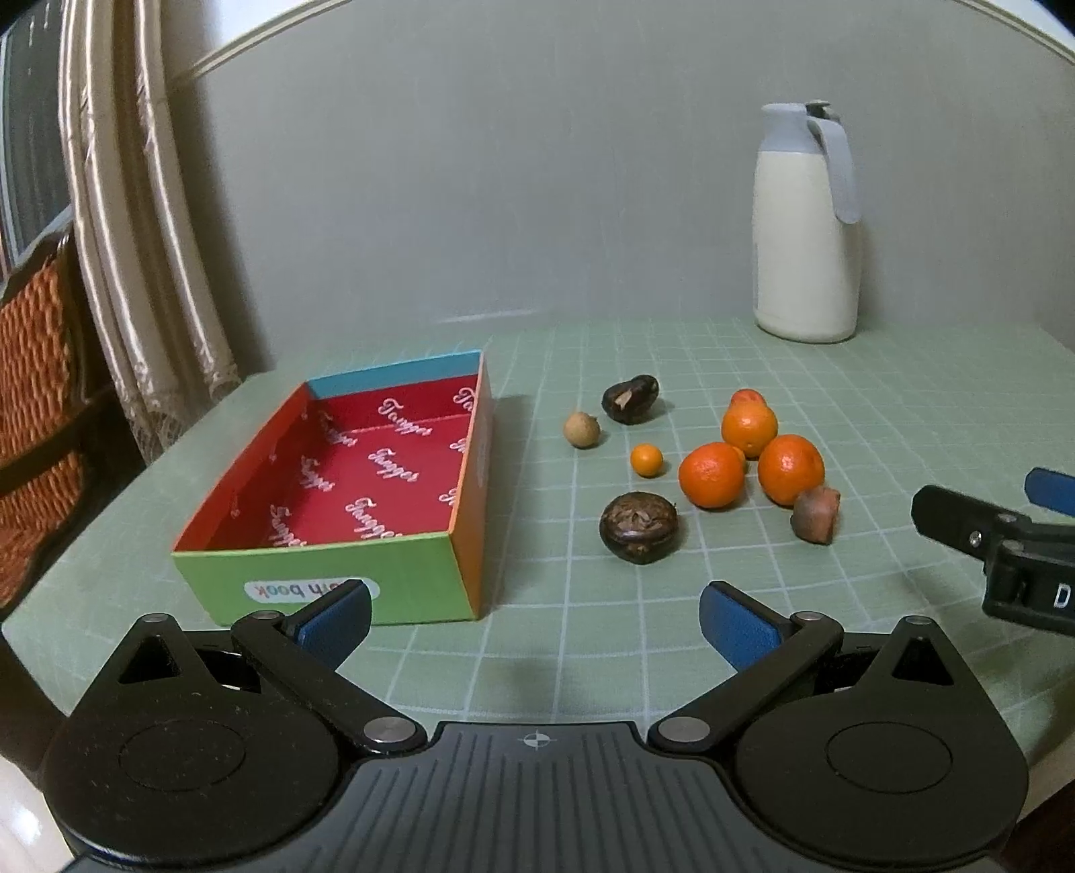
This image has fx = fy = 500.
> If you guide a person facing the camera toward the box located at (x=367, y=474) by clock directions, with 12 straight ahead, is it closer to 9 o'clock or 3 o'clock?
3 o'clock
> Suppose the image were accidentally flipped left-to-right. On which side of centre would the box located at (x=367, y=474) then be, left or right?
right
